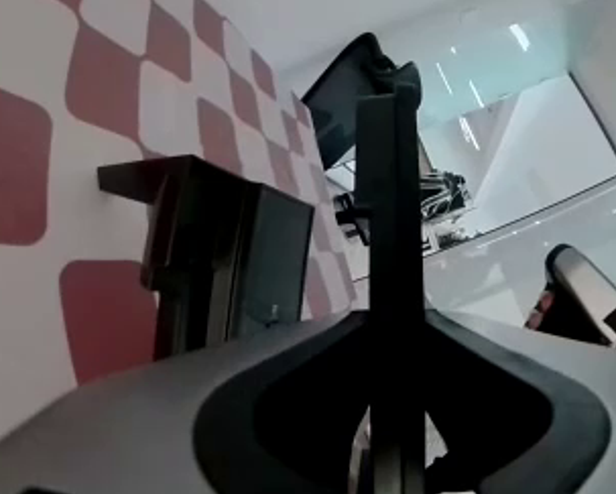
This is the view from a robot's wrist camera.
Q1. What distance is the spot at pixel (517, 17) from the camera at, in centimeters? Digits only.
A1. 99.6

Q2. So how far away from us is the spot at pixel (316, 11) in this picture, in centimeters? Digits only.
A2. 94.3

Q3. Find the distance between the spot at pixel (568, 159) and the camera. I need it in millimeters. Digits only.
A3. 1711

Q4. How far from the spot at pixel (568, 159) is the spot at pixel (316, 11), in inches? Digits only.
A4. 84.0

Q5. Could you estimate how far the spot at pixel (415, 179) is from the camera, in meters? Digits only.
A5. 0.100

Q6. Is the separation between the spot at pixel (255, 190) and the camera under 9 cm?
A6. nope

